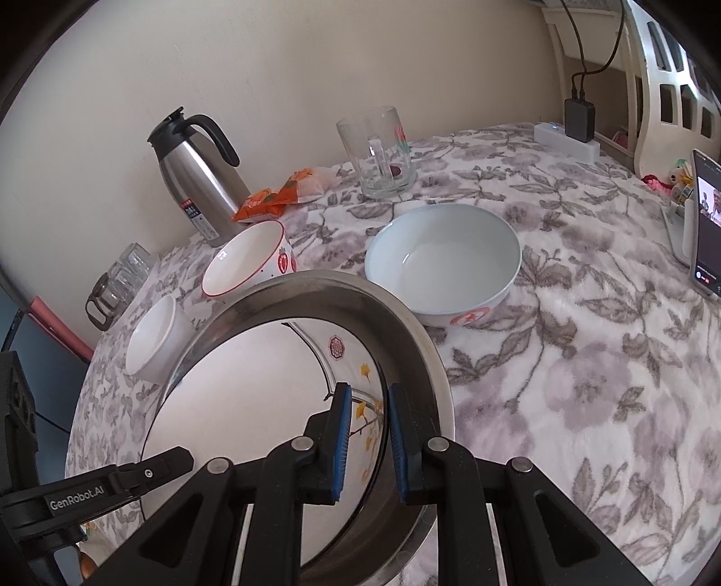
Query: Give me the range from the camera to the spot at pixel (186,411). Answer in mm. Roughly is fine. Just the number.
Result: 164
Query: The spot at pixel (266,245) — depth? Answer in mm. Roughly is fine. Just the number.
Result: 315
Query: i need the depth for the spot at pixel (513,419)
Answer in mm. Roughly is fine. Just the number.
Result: 151
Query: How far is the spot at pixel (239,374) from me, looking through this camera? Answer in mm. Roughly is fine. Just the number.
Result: 173
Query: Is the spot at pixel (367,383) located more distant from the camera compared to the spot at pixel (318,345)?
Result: no
